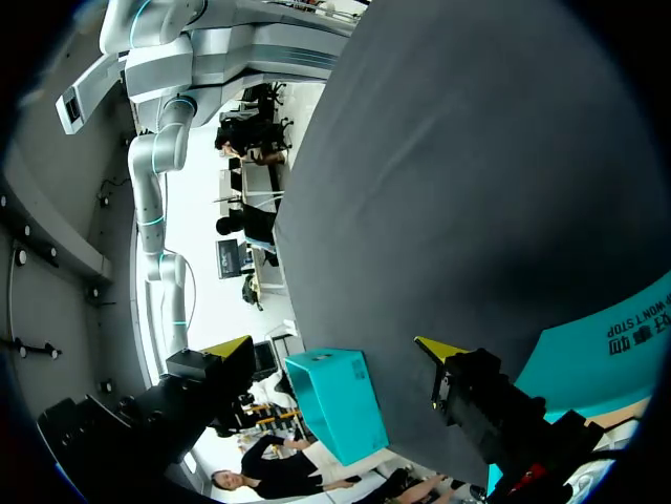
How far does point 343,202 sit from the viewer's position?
48.9 cm

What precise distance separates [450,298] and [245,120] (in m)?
3.645

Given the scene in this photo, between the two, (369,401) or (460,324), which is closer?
(460,324)

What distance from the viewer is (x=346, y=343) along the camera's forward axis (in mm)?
575

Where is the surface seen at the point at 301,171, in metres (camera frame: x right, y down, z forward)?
(-0.109, -0.286, 0.699)

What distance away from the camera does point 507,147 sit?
0.160 metres

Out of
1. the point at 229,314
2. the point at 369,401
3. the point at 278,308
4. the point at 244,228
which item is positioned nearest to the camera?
the point at 369,401

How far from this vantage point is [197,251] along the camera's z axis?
294.8 cm

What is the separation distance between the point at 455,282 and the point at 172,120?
79.4 cm

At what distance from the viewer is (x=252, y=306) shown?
3063 mm

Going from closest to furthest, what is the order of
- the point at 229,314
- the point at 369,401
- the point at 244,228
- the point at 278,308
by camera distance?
the point at 369,401 → the point at 244,228 → the point at 229,314 → the point at 278,308

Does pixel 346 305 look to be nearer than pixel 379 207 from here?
No

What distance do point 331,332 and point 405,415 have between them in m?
0.347

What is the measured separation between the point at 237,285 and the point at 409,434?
3160 millimetres

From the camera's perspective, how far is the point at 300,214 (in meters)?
0.764

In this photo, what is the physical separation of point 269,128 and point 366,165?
3.348m

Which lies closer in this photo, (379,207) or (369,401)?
(379,207)

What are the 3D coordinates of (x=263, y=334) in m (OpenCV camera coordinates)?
(-1.023, 1.125, 2.983)

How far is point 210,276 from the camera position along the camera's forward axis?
115.27 inches

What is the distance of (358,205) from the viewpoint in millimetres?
439

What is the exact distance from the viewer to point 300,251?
2.663ft

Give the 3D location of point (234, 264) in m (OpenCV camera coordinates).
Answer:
(-1.484, 0.103, 3.073)

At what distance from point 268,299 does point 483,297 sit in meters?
3.243
